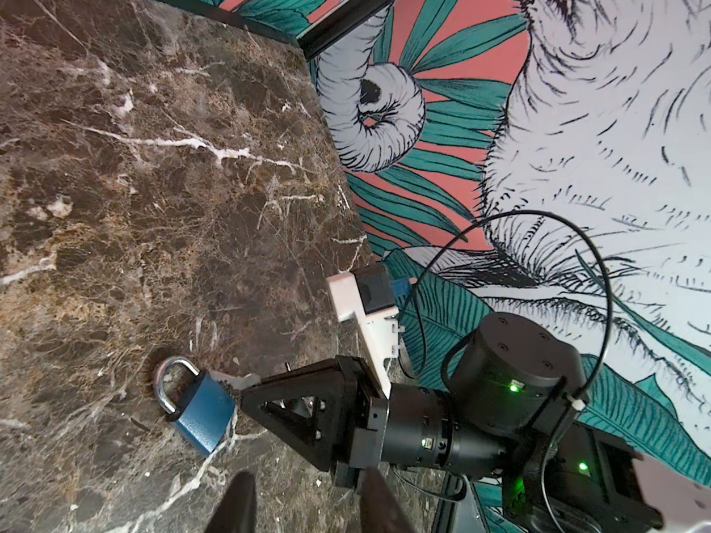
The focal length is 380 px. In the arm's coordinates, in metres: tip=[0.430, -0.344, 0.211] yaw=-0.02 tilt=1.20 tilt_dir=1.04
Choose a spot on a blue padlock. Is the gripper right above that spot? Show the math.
Blue padlock: pixel (202, 414)
Going straight down, the gripper lands at: (12, 491)
Gap right in the image ≈ 0.104 m
Gap up in the image ≈ 0.046 m
Image right, in the arm's axes = (cos(yaw), sin(yaw)) = (cos(-0.02), sin(-0.02)) = (1.000, -0.020)
Image up, in the arm's axes = (-sin(yaw), cos(yaw)) = (0.020, 1.000)
Move = gap right * image right + gap up * image up = 0.104 * (1.000, -0.020) + 0.046 * (0.020, 1.000) = (0.105, 0.044) m
New position = tip + move = (0.430, -0.344) + (0.105, 0.044) = (0.535, -0.300) m
Distance to move = sqrt(0.105^2 + 0.044^2) = 0.114 m
Lined up (within 0.02 m)? 0.114 >= 0.02, so no
